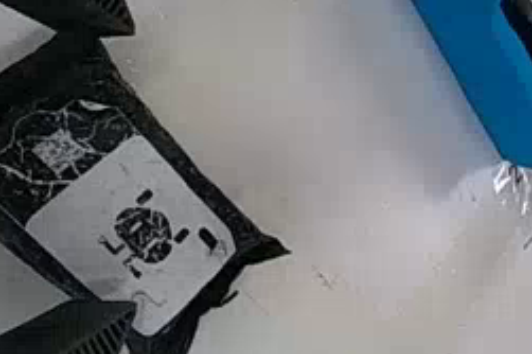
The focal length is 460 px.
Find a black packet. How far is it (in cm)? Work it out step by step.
Pixel: (54, 162)
Endpoints: (40, 272), (166, 132)
Span in pixels = √((166 − 40)² + (272 − 132)²) = 188 px
Physical span ≈ 7.3 cm
Depth = focal length × physical span / span in pixels = 460 × 7.3 / 188 = 17.9 cm
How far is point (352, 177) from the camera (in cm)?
28.5
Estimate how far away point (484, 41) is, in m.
0.29
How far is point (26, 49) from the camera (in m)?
0.19
